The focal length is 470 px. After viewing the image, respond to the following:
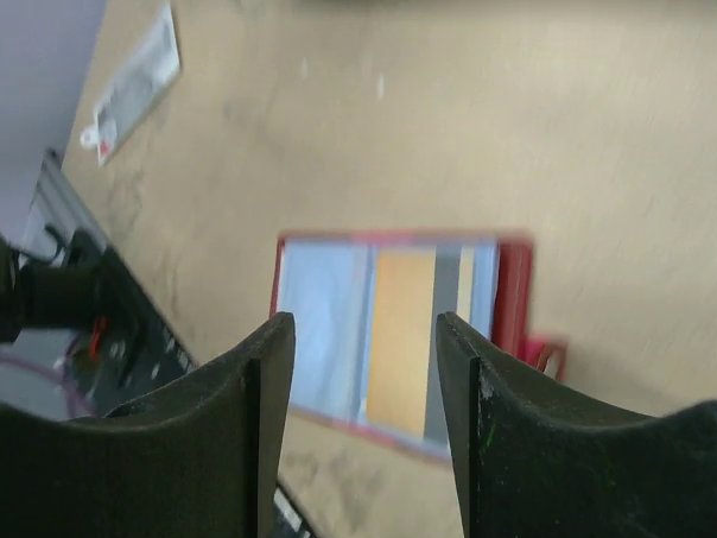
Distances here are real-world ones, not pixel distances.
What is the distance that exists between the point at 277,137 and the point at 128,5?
13.32 inches

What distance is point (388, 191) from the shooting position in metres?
0.246

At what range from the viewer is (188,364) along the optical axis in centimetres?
36.2

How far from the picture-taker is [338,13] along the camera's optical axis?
0.284m

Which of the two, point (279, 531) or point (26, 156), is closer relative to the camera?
point (279, 531)

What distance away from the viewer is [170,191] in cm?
40.7

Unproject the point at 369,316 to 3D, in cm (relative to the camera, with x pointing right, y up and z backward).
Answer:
(0.6, -2.4, -24.0)

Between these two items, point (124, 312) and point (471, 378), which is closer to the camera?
point (471, 378)

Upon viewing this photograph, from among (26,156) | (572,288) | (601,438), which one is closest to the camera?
(601,438)

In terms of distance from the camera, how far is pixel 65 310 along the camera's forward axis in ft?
1.380

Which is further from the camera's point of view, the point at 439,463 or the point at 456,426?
the point at 439,463

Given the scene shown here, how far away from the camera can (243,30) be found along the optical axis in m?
0.351

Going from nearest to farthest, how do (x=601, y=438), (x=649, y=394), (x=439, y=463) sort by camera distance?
(x=601, y=438) → (x=649, y=394) → (x=439, y=463)

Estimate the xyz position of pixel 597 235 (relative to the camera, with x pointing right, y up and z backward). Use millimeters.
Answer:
(92, 13, -176)

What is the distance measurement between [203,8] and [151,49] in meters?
0.082

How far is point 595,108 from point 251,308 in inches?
9.12

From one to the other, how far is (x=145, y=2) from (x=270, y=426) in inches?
20.40

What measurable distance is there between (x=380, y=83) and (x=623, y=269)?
0.159 metres

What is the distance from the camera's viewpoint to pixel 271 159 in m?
0.315

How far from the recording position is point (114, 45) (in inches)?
20.58

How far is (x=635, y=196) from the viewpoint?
6.61 inches

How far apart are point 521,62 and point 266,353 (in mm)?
172

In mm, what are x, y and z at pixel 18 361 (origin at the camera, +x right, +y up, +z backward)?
(-472, -128, -648)
